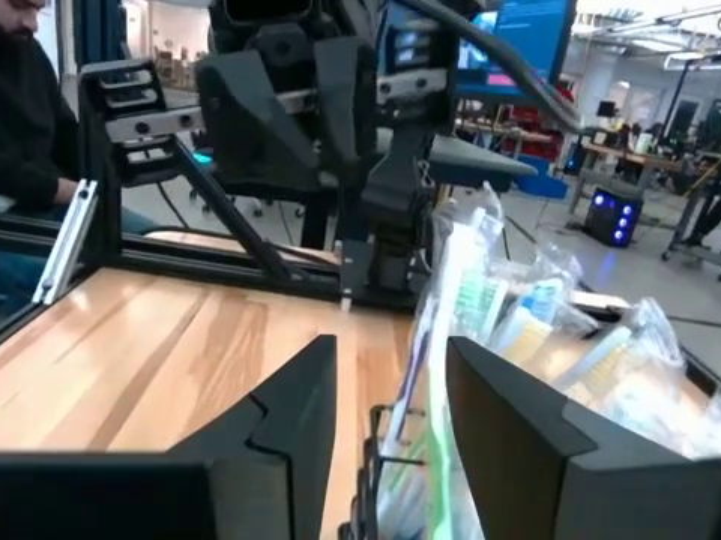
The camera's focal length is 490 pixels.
point (711, 221) further from lens than point (212, 242)
Yes or no?
yes
Between point (165, 426) and point (87, 126), which is nearer the lens?
point (165, 426)
What's the z-distance of point (535, 188) from the camera? Measure in m. Number only.
5.594
How far apart are point (71, 285) and point (711, 221) in real space, point to point? Measure in m. Number only.
5.218
Point (75, 398) and point (71, 285): which is further from the camera?
point (71, 285)
